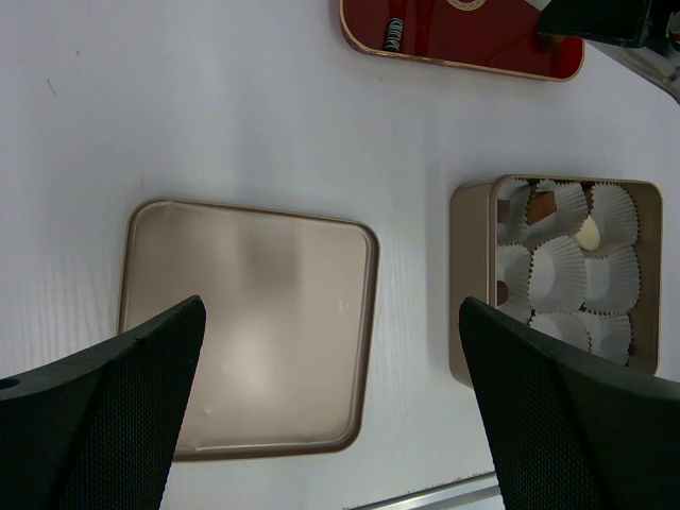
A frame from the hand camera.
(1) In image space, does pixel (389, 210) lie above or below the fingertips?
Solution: Above.
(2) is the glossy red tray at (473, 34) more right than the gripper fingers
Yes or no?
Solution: Yes.
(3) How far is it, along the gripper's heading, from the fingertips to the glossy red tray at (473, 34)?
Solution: 12.0in.
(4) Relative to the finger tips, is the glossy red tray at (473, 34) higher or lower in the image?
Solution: Higher.
